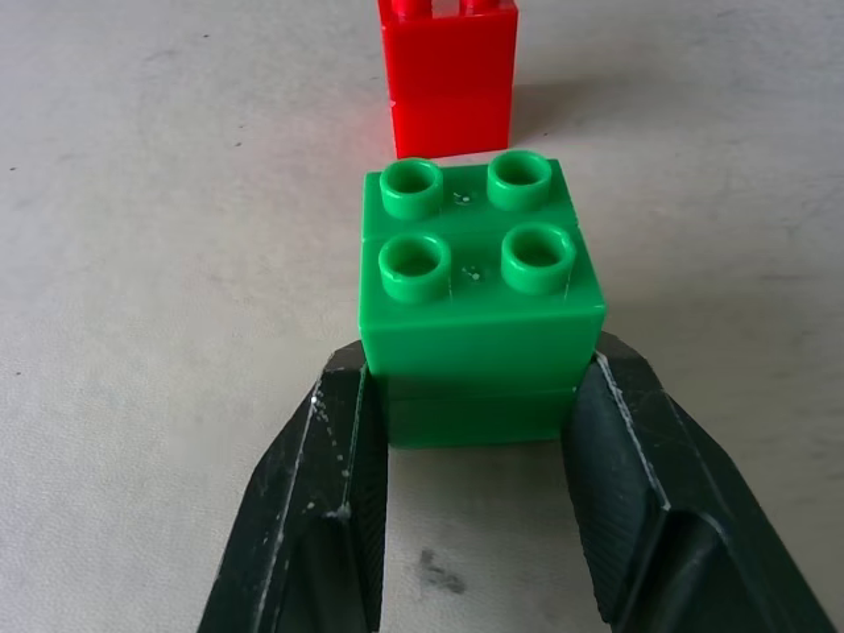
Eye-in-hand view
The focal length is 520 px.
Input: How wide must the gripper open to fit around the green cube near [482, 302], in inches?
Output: approximately 1.3 inches
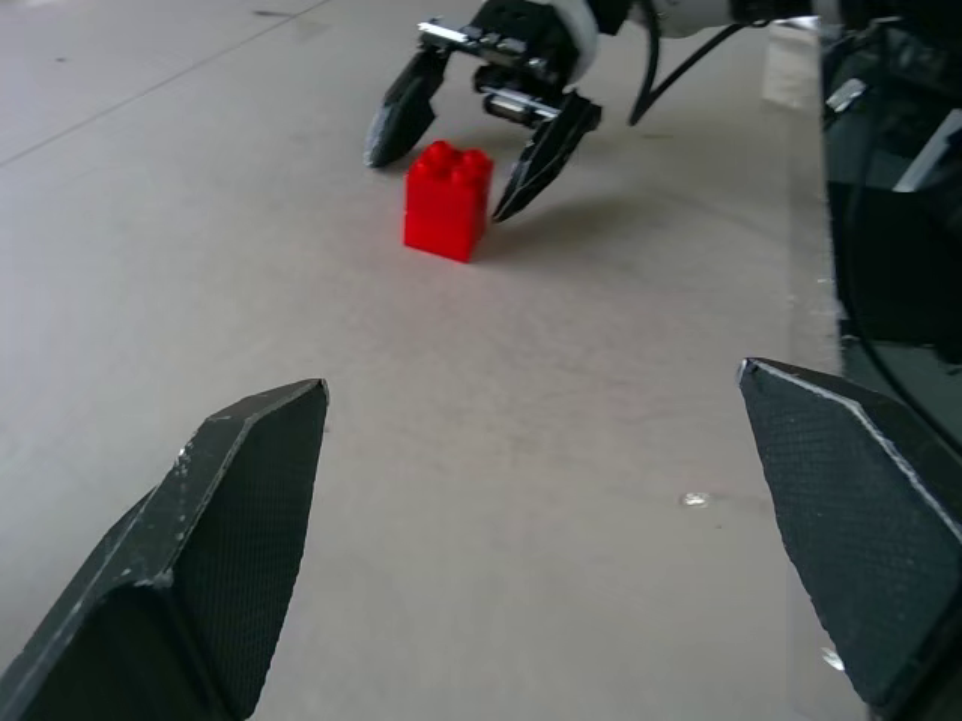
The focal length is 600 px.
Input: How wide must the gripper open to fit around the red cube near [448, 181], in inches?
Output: approximately 1.4 inches
